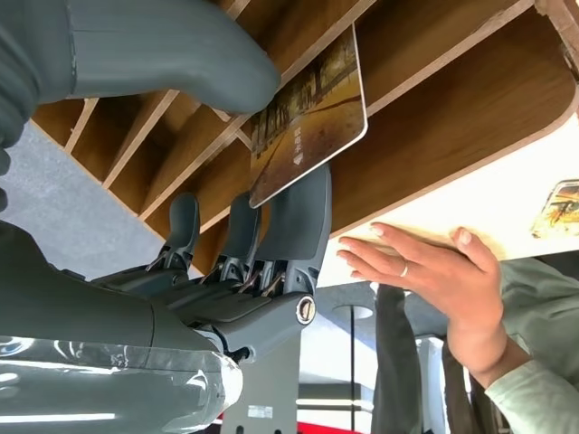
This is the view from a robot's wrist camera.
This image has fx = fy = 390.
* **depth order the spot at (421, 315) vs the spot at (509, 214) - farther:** the spot at (421, 315)
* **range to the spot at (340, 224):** 6.1 inches
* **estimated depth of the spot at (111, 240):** 95.0 inches
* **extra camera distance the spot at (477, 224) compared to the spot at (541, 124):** 11.3 inches
